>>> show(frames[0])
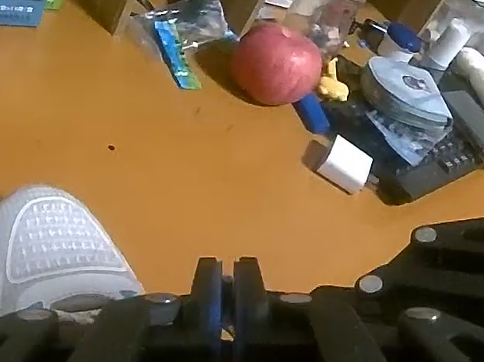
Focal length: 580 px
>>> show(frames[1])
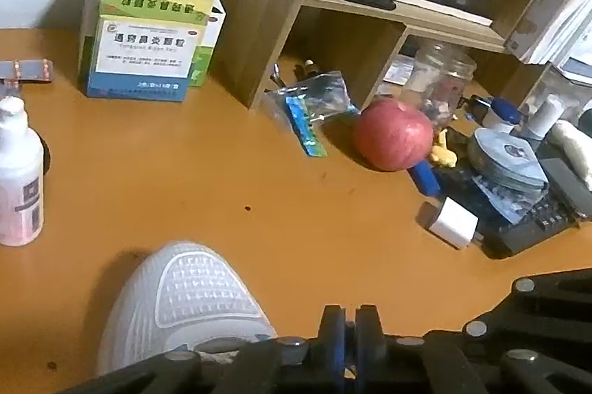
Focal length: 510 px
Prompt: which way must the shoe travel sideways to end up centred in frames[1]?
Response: Right

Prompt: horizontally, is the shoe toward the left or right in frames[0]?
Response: Left

